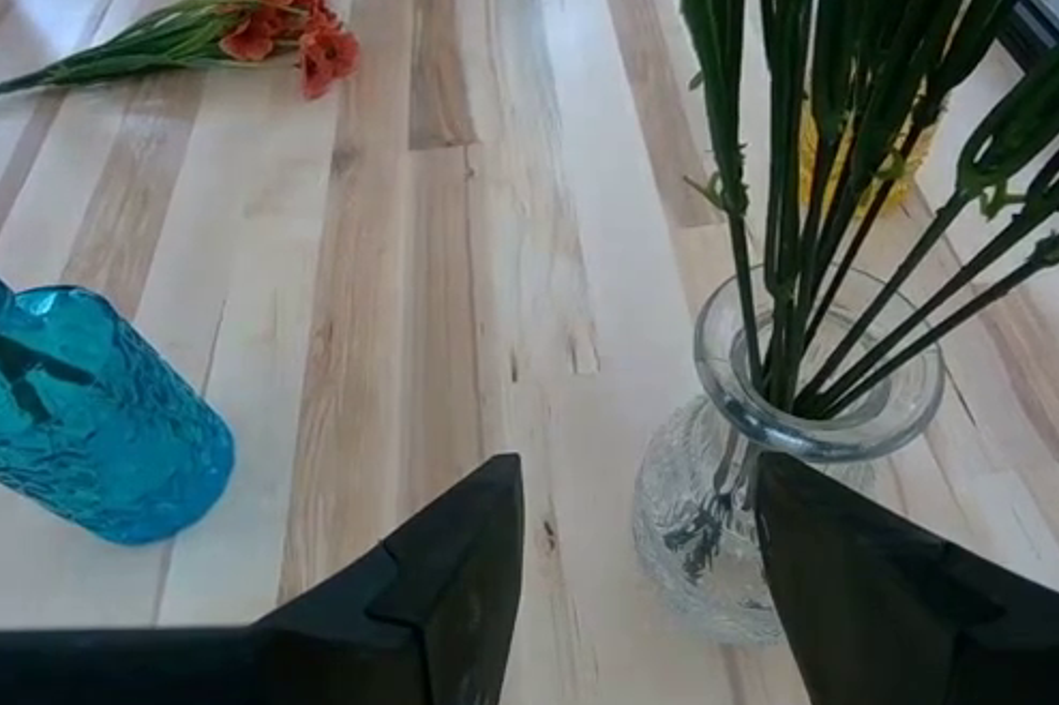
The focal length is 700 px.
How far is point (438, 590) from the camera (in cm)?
6.4
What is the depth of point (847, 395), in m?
0.153
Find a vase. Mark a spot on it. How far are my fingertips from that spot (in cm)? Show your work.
Where the fingertips would meet: at (646, 490), depth ≈ 10.9 cm
Vase: at (48, 397), depth ≈ 20.6 cm
Forward = object depth - fingertip depth = 20.6 - 10.9 = 9.7 cm
Right of the fingertips ≈ -16.9 cm
Down from the fingertips ≈ -1.1 cm
Distance = sqrt(forward^2 + right^2 + down^2) = sqrt(9.7^2 + (-16.9)^2 + (-1.1)^2) = 19.5 cm
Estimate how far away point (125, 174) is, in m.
0.395
